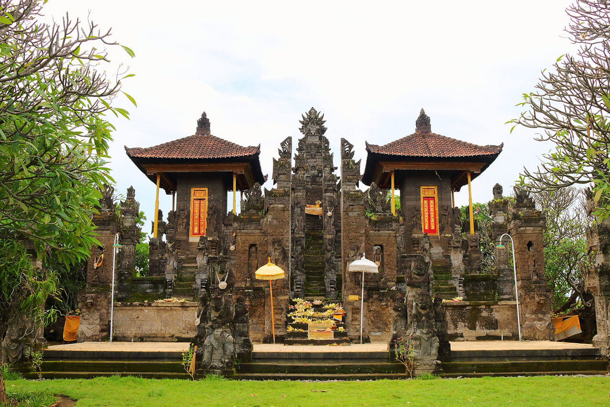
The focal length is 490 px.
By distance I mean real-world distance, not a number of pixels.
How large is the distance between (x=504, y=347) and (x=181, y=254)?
15268 millimetres

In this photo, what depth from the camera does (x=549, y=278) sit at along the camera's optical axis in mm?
21781

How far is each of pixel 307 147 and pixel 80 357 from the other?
56.5 feet

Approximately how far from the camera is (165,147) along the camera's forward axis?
24031mm

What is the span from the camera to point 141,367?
10031mm

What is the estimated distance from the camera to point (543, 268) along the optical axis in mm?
14867

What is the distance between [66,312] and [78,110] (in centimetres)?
1060

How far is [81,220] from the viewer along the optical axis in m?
6.84

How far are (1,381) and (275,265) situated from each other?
7.90 meters

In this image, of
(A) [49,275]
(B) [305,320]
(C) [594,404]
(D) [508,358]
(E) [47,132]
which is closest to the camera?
(E) [47,132]

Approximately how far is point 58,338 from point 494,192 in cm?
1733

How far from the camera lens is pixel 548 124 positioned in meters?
8.08

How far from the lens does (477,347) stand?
11.6m

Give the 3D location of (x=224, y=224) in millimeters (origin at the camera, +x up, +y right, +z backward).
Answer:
(-978, -3810, -23328)

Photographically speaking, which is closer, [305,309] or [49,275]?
[49,275]

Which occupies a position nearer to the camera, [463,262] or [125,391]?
[125,391]

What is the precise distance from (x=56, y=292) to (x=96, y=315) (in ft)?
15.3

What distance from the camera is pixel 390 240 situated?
15.5m

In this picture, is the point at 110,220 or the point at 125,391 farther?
the point at 110,220

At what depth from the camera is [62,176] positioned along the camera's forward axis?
5992 mm

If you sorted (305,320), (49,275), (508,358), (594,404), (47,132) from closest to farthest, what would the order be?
(47,132) < (594,404) < (49,275) < (508,358) < (305,320)

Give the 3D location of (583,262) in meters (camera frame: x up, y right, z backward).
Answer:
(-2.39, 11.18, -19.89)

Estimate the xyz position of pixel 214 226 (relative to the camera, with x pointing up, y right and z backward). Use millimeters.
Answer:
(-1104, -4314, -23625)
